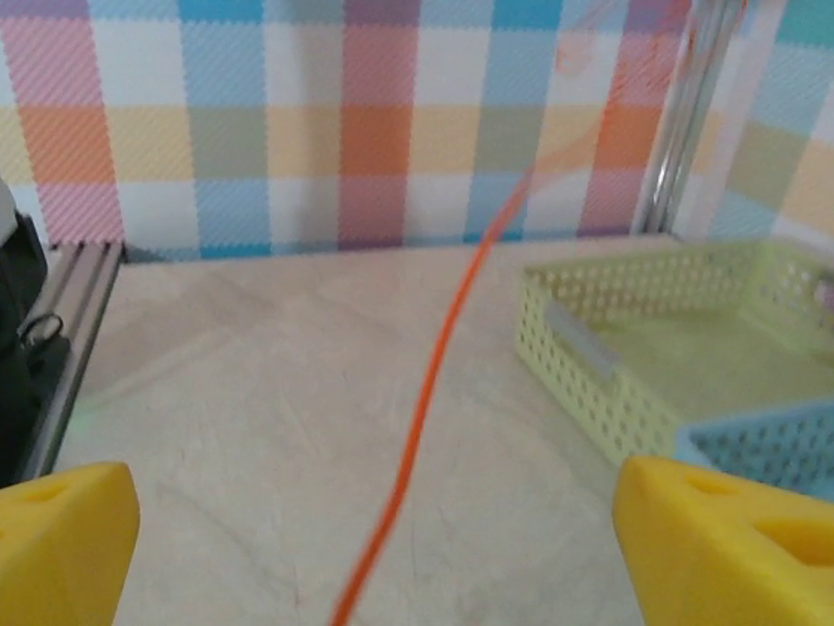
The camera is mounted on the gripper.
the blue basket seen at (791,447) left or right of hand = right
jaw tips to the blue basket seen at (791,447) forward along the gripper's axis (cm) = 21
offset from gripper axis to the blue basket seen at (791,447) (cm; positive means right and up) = 26, -18
